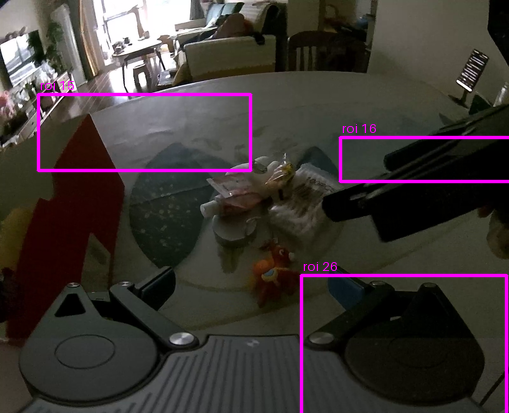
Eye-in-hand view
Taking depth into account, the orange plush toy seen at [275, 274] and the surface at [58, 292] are 16 cm apart.
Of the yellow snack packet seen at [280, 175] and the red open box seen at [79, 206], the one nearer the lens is the red open box.
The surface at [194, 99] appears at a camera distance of 40 cm.
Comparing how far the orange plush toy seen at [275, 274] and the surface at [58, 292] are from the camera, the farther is the orange plush toy seen at [275, 274].
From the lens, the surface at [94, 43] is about 282 cm away.
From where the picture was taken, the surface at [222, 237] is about 20 cm away.
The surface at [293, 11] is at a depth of 139 cm.
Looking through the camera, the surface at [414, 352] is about 4 cm away.
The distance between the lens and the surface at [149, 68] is 282 cm.
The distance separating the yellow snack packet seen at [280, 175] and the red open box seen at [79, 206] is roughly 18 cm.
